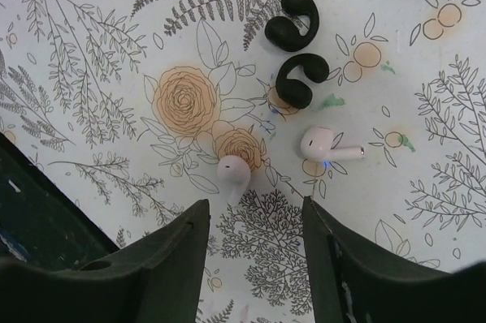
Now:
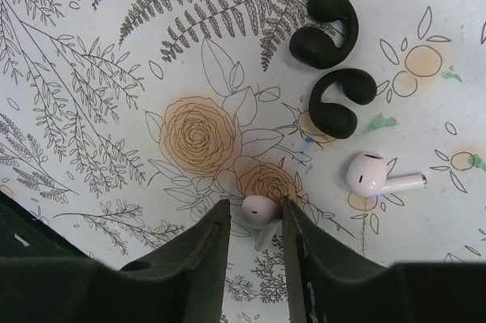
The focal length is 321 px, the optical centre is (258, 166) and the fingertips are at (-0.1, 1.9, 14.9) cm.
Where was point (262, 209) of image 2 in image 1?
[233, 168]
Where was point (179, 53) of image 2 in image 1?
[178, 29]
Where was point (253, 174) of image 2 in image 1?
[226, 137]
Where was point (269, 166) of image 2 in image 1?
[240, 131]
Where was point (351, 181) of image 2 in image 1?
[304, 147]
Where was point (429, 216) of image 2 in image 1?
[366, 185]
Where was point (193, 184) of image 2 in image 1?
[176, 142]
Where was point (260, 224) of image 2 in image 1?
[229, 182]
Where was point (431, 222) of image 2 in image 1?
[367, 191]
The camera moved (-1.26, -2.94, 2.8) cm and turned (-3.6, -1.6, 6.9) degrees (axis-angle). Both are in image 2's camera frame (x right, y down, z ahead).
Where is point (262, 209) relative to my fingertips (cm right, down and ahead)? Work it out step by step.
Same point in image 1: (233, 168)
Lens distortion: small
With the camera's turn undone = (233, 168) rotated by (3.6, 1.6, -6.9) degrees = (241, 150)
Shift in y = 150 - 209 = -59 px
Pixels from centre = 150 - 166 = -16 px
Depth = (focal length × move down - pixels from centre × move ahead) / shift = (321 × (-2.94) - (-16) × 2.8) / (-59) = (-943.74 - (-44.8)) / (-59) = -898.94 / (-59) = 15.2 cm
Right of the camera = (x - centre x) × depth / focal length = (262 - 258) × 15.2 / 321 = 0.2 cm
Down from the camera = (y - centre y) × depth / focal length = (209 - 166) × 15.2 / 321 = 2.0 cm
From the fingertips = (right, down, depth) - fingertips = (0.2, 2.0, 15.2) - (-0.1, 1.9, 14.9) = (0.3, 0.1, 0.3) cm
Between the fingers? yes
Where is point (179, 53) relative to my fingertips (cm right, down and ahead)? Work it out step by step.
Same point in image 1: (178, 29)
Lens distortion: small
With the camera's turn undone = (178, 29) rotated by (3.6, 1.6, -6.9) degrees = (168, 16)
Shift in y = 16 - 53 = -37 px
Pixels from centre = 16 - 166 = -150 px
Depth = (focal length × move down - pixels from centre × move ahead) / shift = (321 × (-2.94) - (-150) × 2.8) / (-37) = (-943.74 - (-420)) / (-37) = -523.74 / (-37) = 14.2 cm
Right of the camera = (x - centre x) × depth / focal length = (179 - 258) × 14.2 / 321 = -3.5 cm
Down from the camera = (y - centre y) × depth / focal length = (53 - 166) × 14.2 / 321 = -5.0 cm
From the fingertips = (right, down, depth) - fingertips = (-3.5, -5.0, 14.2) - (-0.1, 1.9, 14.9) = (-3.4, -6.9, -0.7) cm
Between the fingers? no
